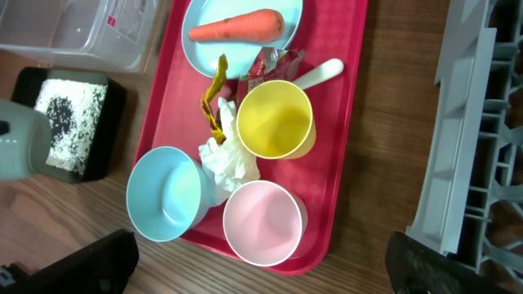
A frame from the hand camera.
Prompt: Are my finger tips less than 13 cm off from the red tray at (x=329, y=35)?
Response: No

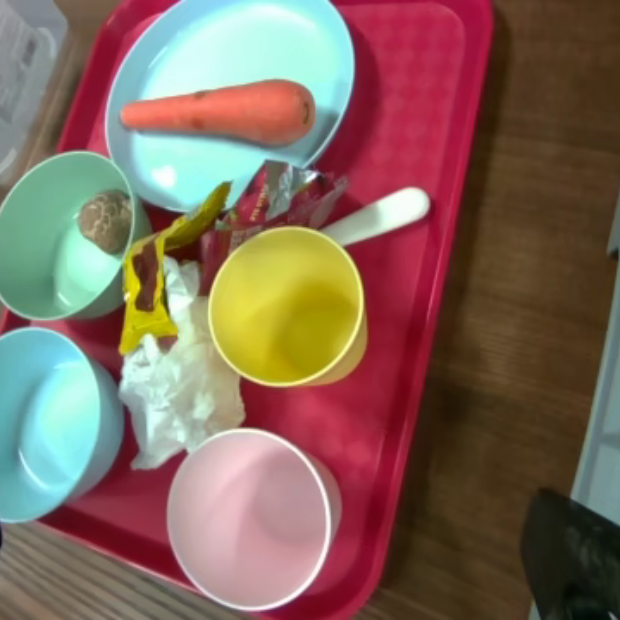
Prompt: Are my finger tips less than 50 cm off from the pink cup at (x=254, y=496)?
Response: Yes

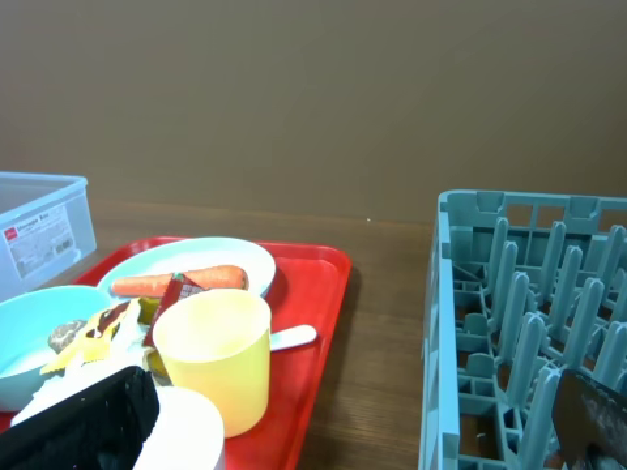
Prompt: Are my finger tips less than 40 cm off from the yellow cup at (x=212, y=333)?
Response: Yes

